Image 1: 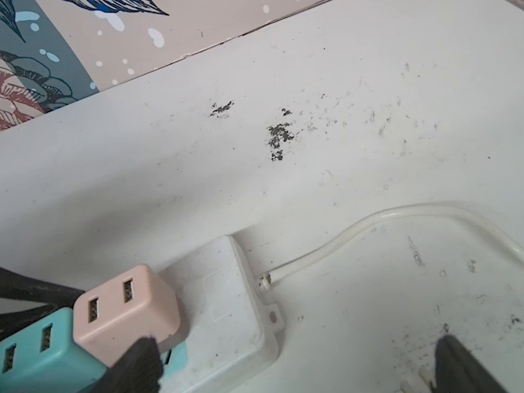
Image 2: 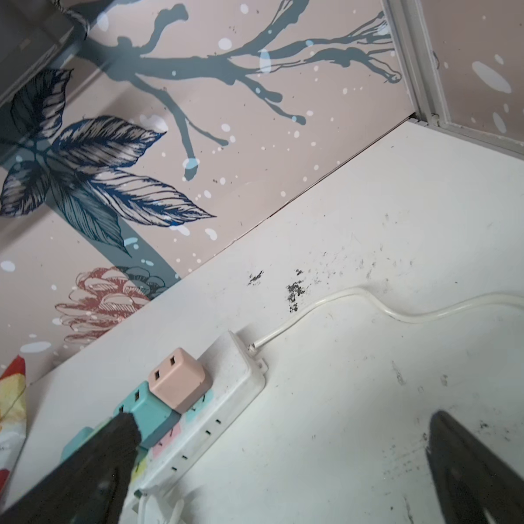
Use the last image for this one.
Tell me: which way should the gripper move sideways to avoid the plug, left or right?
right
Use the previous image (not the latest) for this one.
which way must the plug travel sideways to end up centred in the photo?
right
